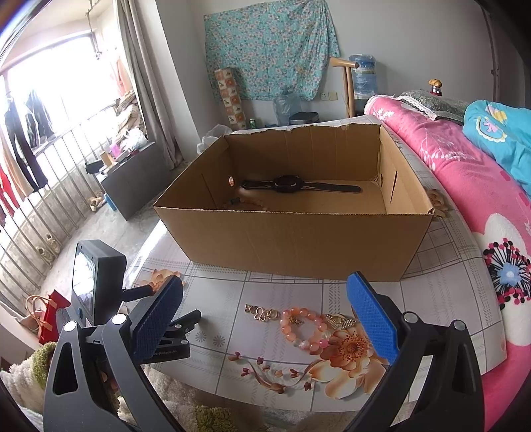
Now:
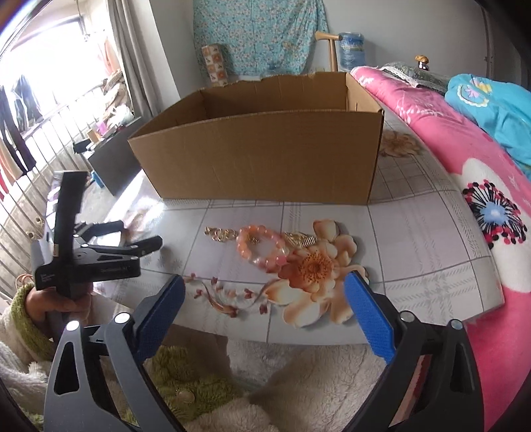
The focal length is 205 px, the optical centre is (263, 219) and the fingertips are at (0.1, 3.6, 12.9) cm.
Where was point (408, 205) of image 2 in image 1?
[436, 279]
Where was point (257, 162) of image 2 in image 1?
[301, 250]
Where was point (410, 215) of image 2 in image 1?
[437, 289]
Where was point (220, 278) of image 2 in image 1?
[266, 358]
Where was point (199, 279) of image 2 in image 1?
[244, 358]
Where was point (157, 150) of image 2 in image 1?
[189, 224]
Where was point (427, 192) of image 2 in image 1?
[453, 263]
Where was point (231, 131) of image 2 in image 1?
[276, 224]
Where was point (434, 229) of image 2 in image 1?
[456, 302]
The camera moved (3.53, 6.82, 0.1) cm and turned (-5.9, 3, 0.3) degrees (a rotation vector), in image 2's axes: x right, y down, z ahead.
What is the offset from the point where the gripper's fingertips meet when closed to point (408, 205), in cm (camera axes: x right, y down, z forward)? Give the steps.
Match in image 1: (436, 279)
Lens distortion: too large to triangulate
Estimated depth: about 19.0 cm
Right of the camera: about 16.6 cm
Down from the camera: about -1.6 cm
From the fingertips = (right, down, depth) - fingertips = (16.6, -1.6, 19.0) - (0.1, 3.6, 12.9) = (16.5, -5.2, 6.1) cm
Would closing now pinch that exact spot? no
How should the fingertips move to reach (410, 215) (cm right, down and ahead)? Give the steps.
Match in image 1: (437, 289)
Lens distortion: too large to triangulate
Estimated depth: about 18.2 cm
Right of the camera: about 16.2 cm
Down from the camera: about -0.5 cm
From the fingertips = (right, down, depth) - fingertips = (16.2, -0.5, 18.2) - (0.1, 3.6, 12.9) = (16.1, -4.1, 5.3) cm
Would closing now pinch that exact spot? no
